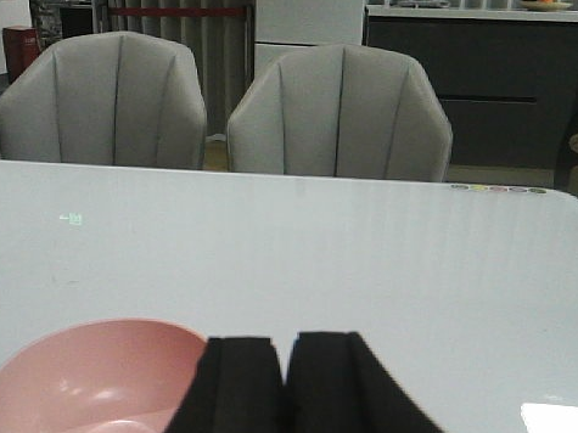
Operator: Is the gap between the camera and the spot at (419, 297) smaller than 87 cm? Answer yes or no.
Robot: yes
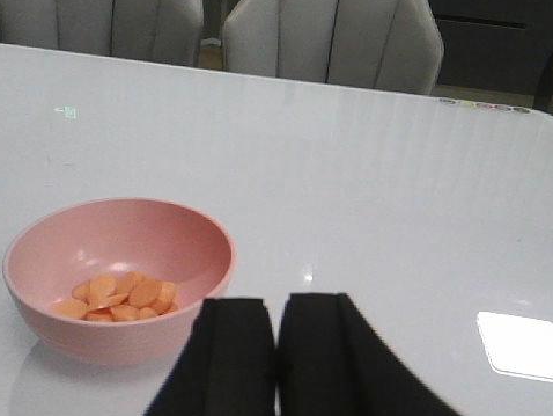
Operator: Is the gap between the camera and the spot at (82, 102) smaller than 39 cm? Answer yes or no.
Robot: no
